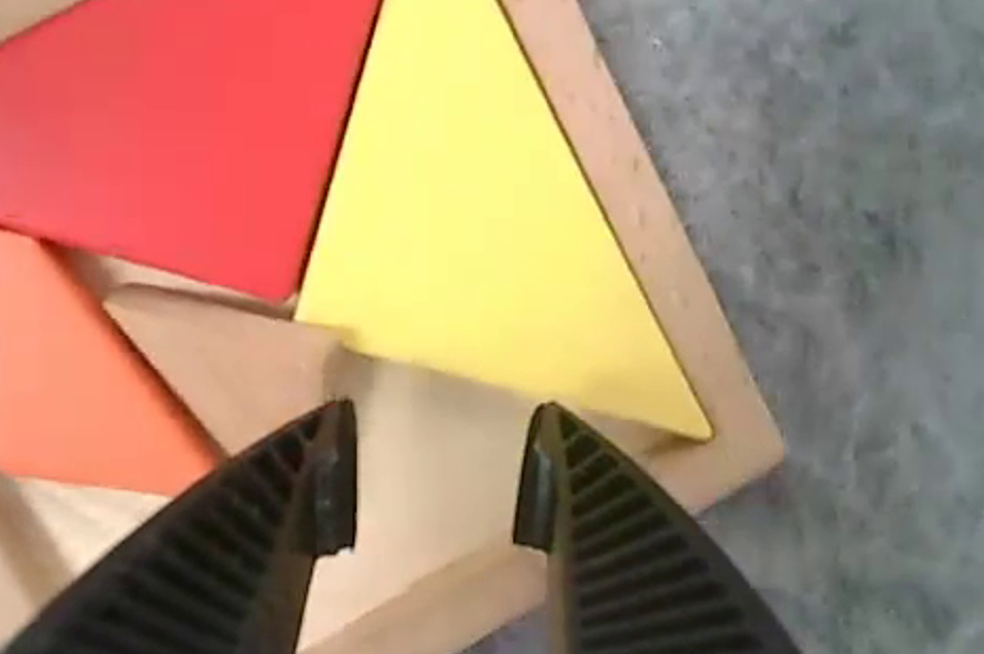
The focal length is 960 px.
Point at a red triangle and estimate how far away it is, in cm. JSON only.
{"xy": [140, 127], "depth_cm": 13.5}
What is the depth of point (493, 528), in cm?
15.7
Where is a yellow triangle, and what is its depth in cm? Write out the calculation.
Position in the image: (465, 201)
Opposite edges: (303, 286), (571, 153)
Size in the image = √((571 - 303)² + (286 - 153)²) = 299 px
Real size ≈ 4.5 cm
Distance from the camera = focal length · real size / size in the image = 960 · 4.5 / 299 = 14.4 cm
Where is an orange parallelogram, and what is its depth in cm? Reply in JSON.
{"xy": [1, 336], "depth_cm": 13.7}
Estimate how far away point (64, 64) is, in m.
0.133
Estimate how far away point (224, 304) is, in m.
0.146
